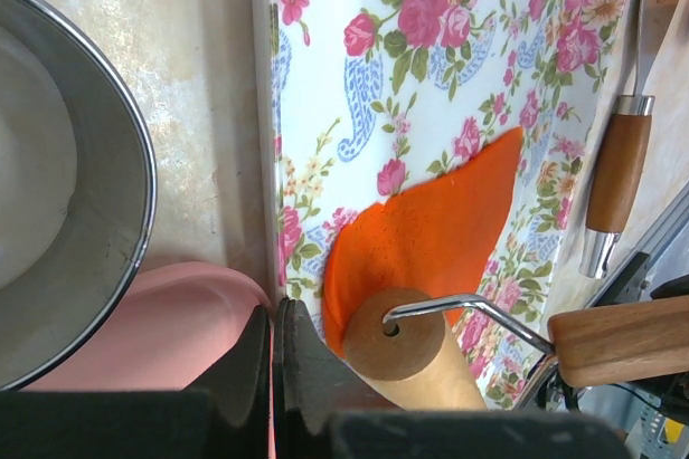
If you had to nudge the roller handle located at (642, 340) into the gripper's reach, which direction, right or left, in the camera frame would you nudge it? -> left
Along the image's horizontal, which way should someone push the roller handle to move it toward the rolling pin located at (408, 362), left or right? -> left
Judging by the camera image, is 'the gripper is not to the left of the rolling pin' false or true? -> false
